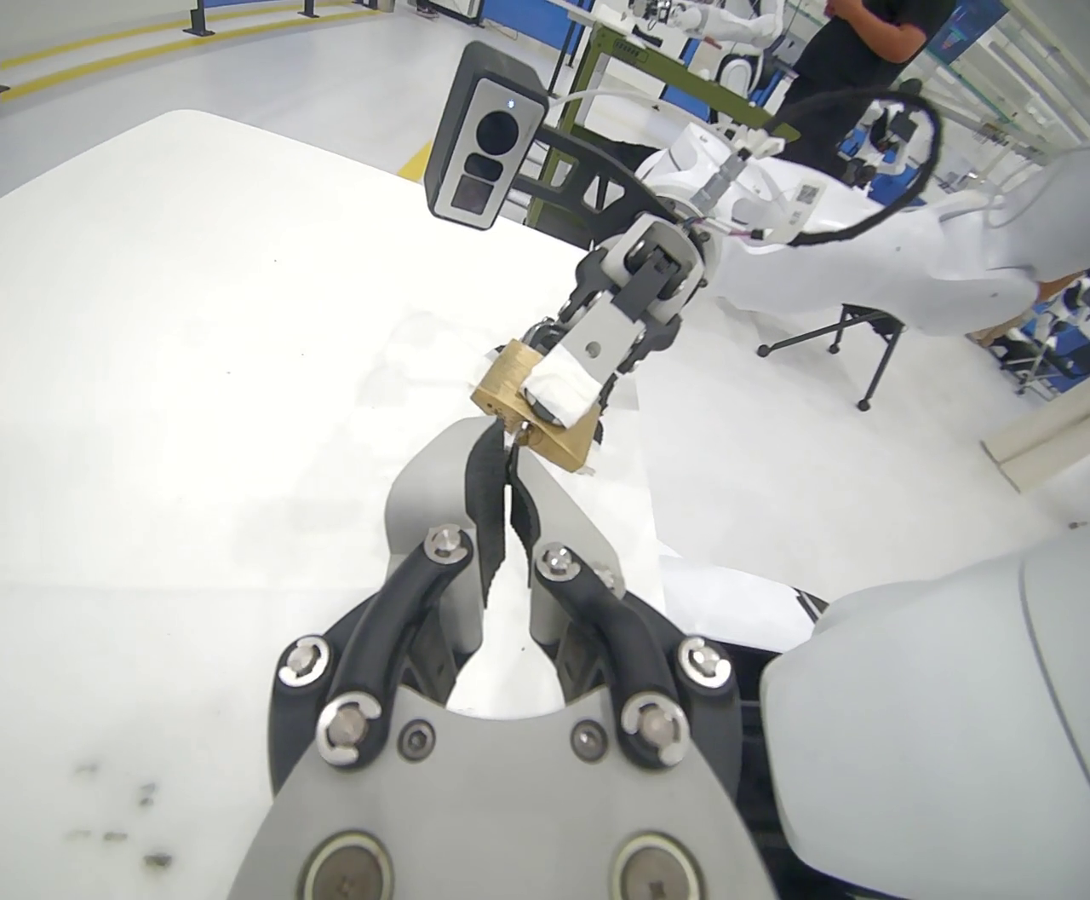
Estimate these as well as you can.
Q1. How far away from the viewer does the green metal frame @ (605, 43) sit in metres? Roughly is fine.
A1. 1.19 m

